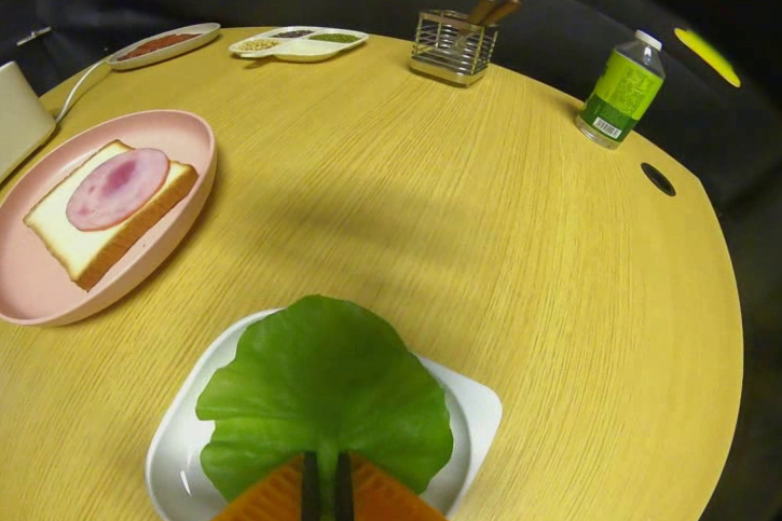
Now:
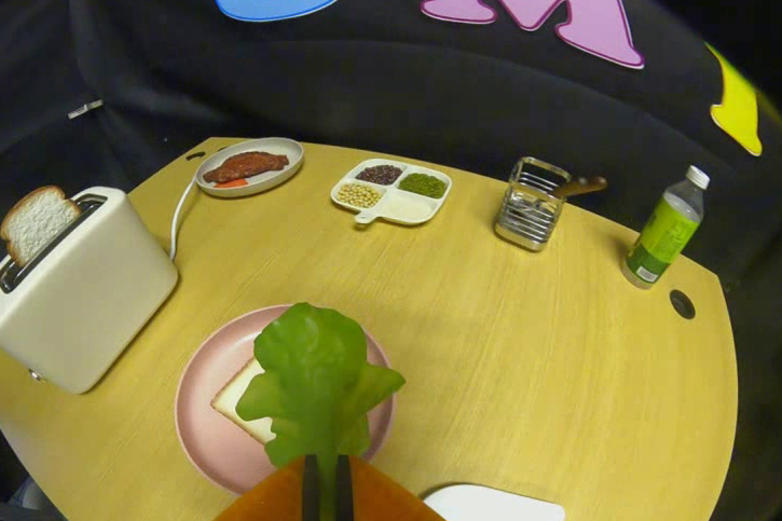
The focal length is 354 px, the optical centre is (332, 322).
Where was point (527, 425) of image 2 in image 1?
[428, 246]
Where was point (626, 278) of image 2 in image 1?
[581, 132]
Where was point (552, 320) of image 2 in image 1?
[473, 141]
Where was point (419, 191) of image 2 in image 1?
[327, 40]
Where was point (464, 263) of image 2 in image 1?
[361, 88]
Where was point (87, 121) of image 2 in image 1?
[35, 46]
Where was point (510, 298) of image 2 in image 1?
[415, 115]
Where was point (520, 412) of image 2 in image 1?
[415, 228]
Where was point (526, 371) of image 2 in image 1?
[429, 182]
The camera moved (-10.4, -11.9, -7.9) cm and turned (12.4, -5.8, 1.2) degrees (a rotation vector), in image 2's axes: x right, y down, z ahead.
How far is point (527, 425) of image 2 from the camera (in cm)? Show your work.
Match in image 1: (428, 246)
Lens distortion: too large to triangulate
Depth ≈ 27.9 cm
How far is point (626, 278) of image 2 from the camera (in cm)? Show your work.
Match in image 1: (581, 132)
Lens distortion: too large to triangulate
Depth ≈ 35.7 cm
